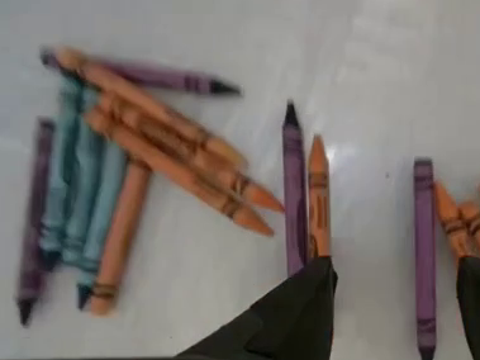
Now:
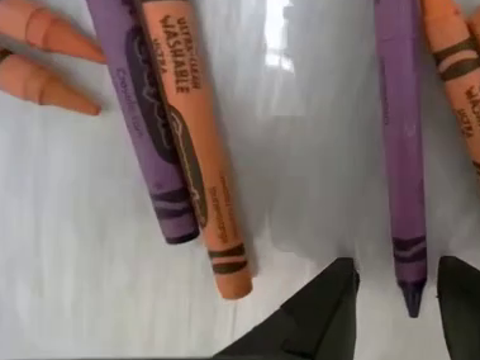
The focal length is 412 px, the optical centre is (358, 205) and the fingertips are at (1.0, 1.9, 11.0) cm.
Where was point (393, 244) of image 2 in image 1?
[417, 323]
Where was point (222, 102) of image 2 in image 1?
[332, 236]
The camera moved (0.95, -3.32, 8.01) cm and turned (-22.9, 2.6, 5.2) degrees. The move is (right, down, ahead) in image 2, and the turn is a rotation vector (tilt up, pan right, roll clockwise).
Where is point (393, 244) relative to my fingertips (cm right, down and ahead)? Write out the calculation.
In image 1: (417, 323)
Lens distortion: small
Corrected for the turn = (417, 323) rotated by (22.9, -2.6, -5.2) degrees = (399, 150)
Shift in y = 150 - 244 = -94 px
Pixels from centre = 150 - 205 = -55 px
Depth = (focal length * move down - pixels from centre * move ahead) / shift = (412 * (-3.32) - (-55) * 8.01) / (-94) = (-1367.84 - (-440.55)) / (-94) = -927.29 / (-94) = 9.9 cm
Right of the camera = (x - centre x) * depth / focal length = (393 - 358) * 9.9 / 412 = 0.8 cm
Down from the camera = (y - centre y) * depth / focal length = (244 - 205) * 9.9 / 412 = 0.9 cm
Offset = (right, down, depth) - fingertips = (0.8, 0.9, 9.9) - (1.0, 1.9, 11.0) = (-0.2, -1.0, -1.1) cm
Between the fingers? maybe
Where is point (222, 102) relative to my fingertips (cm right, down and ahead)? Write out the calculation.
In image 1: (332, 236)
Lens distortion: small
Corrected for the turn = (332, 236) rotated by (22.9, -2.6, -5.2) degrees = (306, 70)
Shift in x = 306 - 222 = 84 px
Pixels from centre = 306 - 358 = -52 px
Depth = (focal length * move right - pixels from centre * move ahead) / shift = (412 * 0.95 - (-52) * 8.01) / 84 = (391.4 - (-416.52)) / 84 = 807.92 / 84 = 9.6 cm
Right of the camera = (x - centre x) * depth / focal length = (222 - 358) * 9.6 / 412 = -3.2 cm
Down from the camera = (y - centre y) * depth / focal length = (102 - 205) * 9.6 / 412 = -2.4 cm
Offset = (right, down, depth) - fingertips = (-3.2, -2.4, 9.6) - (1.0, 1.9, 11.0) = (-4.2, -4.3, -1.4) cm
Between the fingers? no
